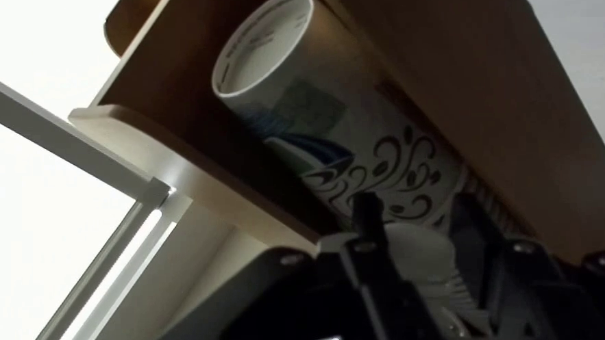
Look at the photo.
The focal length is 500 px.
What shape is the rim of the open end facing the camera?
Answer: Round
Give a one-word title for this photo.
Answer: Cups
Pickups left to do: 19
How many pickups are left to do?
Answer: 19 pickups
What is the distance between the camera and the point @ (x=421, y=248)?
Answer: 15.9 centimeters
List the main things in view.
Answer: Patterned paper cups, a wooden shelf or holder, black gripper fingers and a bright window-like area.
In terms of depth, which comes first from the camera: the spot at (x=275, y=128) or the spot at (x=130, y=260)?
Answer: The spot at (x=275, y=128)
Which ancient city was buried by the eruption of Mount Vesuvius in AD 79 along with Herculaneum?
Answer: Pompeii
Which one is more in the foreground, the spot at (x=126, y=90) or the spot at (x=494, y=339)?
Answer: The spot at (x=494, y=339)
